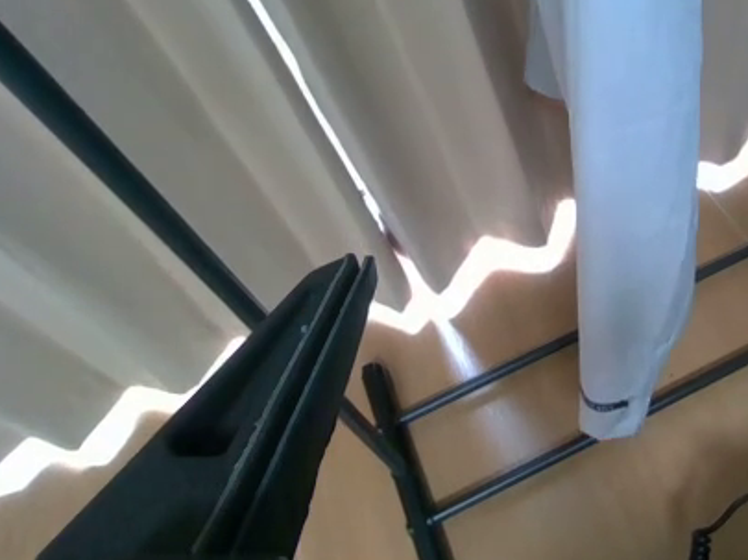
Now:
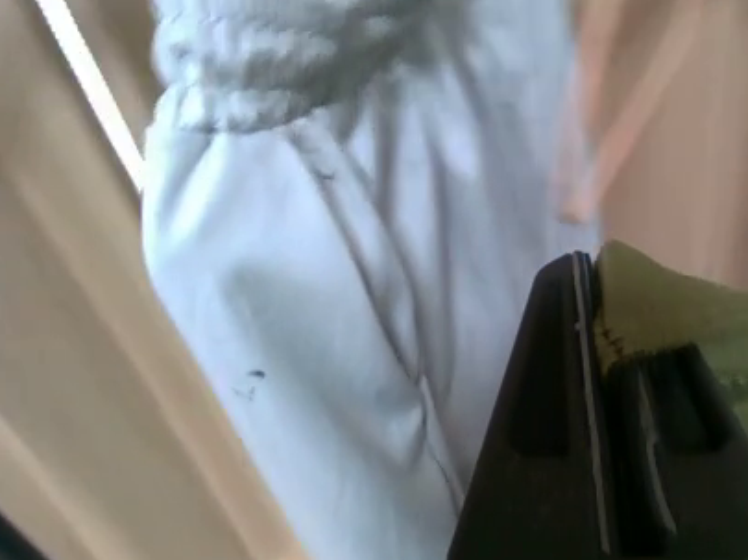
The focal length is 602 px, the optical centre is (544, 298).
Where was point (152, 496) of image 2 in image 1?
[213, 196]
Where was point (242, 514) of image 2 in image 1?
[308, 221]
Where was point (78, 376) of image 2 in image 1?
[95, 33]
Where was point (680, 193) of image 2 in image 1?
out of view
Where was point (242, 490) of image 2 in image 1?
[302, 192]
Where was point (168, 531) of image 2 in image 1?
[239, 239]
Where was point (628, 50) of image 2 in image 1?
out of view
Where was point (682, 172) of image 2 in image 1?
out of view
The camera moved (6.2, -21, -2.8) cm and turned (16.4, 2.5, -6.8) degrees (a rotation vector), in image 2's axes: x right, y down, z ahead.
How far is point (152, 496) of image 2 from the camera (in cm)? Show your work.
Same point in image 1: (213, 196)
Lens distortion: small
Without the rotation = (213, 196) rotated by (-16.4, -2.5, 6.8) degrees = (188, 328)
Disparity in y = 328 - 496 = -168 px
Pixels from centre = 328 - 298 = 30 px
Depth = (focal length * move down - pixels from centre * move ahead) / disparity = (602 * (-21) - 30 * (-2.8)) / (-168) = (-12642 - (-84)) / (-168) = -12558 / (-168) = 74.8 cm
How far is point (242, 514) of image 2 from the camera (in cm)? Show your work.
Same point in image 1: (308, 221)
Lens distortion: small
Without the rotation = (308, 221) rotated by (-16.4, -2.5, 6.8) degrees = (278, 365)
Disparity in y = 365 - 514 = -149 px
Pixels from centre = 365 - 298 = 67 px
Depth = (focal length * move down - pixels from centre * move ahead) / disparity = (602 * (-21) - 67 * (-2.8)) / (-149) = (-12642 - (-187.6)) / (-149) = -12454.4 / (-149) = 83.6 cm
